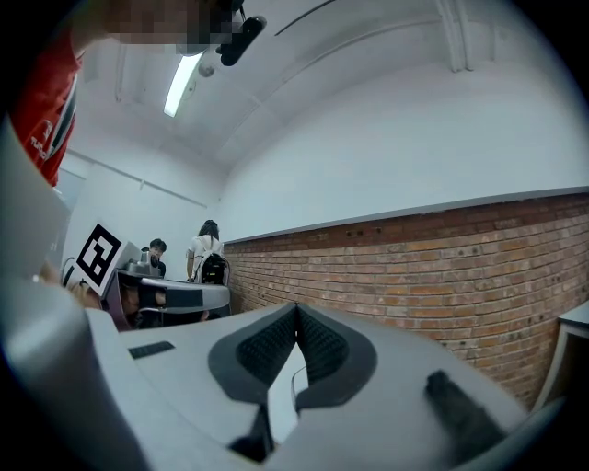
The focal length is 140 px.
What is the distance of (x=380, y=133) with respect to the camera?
0.779m

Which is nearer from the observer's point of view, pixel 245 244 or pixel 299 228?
pixel 299 228

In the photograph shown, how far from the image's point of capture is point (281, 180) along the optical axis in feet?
4.494

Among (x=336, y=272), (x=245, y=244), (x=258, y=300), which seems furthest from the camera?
(x=245, y=244)

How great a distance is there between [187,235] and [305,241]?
2.248 meters

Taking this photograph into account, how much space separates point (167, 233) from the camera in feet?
6.074

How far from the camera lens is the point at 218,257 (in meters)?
1.374

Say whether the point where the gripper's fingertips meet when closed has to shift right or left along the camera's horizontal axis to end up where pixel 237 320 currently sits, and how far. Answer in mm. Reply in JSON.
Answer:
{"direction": "left", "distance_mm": 27}

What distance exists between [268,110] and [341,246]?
2111mm

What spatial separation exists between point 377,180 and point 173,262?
2.917 m

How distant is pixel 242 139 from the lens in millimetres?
2095

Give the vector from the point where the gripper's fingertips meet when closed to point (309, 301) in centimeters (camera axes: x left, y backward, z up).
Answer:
(-10.6, -85.1, -43.3)

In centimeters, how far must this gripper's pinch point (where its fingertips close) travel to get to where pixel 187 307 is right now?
11.3

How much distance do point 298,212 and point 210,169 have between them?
264.4cm

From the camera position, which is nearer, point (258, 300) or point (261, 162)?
point (258, 300)

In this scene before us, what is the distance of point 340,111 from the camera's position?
1.103m

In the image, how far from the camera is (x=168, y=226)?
1885 mm

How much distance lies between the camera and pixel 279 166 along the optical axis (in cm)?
147.8

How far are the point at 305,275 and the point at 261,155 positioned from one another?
6.018 ft

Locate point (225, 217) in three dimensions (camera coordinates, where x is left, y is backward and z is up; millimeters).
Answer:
(1160, -2145, 288)

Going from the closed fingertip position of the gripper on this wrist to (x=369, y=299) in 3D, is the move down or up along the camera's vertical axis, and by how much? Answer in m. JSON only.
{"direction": "down", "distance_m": 0.323}

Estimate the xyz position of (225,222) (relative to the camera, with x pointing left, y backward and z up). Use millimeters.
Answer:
(1156, -2111, 208)

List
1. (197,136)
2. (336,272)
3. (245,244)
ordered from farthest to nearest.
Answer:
(197,136), (245,244), (336,272)

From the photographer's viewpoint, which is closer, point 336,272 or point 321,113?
point 336,272

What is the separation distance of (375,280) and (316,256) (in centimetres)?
45.0

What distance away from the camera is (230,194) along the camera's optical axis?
229.4 cm

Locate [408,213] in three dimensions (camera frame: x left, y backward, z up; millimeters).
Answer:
(-617, -640, 116)
